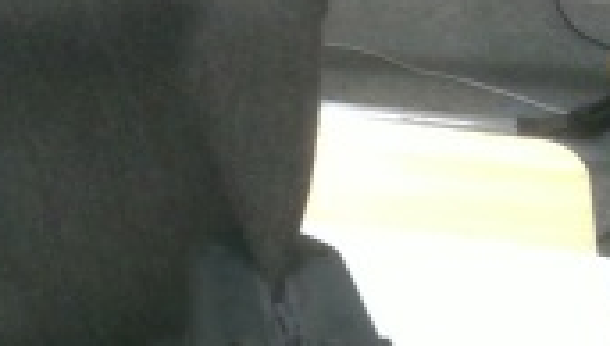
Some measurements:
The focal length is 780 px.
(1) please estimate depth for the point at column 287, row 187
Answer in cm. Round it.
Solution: approximately 11 cm
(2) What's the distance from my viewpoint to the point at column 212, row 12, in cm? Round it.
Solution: approximately 11 cm
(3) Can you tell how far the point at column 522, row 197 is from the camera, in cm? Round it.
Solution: approximately 45 cm
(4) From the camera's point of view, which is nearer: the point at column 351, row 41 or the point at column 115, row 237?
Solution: the point at column 115, row 237
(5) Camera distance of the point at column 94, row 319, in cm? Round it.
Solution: approximately 12 cm
